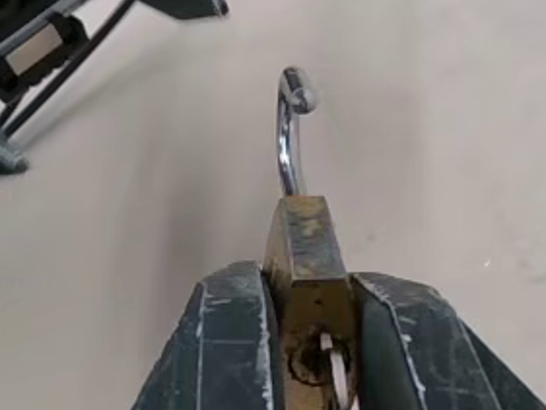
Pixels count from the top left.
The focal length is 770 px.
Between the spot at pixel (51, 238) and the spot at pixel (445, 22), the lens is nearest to the spot at pixel (445, 22).
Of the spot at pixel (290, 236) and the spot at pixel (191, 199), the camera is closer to the spot at pixel (290, 236).
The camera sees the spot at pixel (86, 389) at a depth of twenty-six centimetres.
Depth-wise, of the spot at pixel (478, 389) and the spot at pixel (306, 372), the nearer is the spot at pixel (478, 389).
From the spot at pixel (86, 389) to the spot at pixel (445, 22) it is eighteen centimetres.
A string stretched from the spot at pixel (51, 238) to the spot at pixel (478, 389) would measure twenty-seven centimetres.
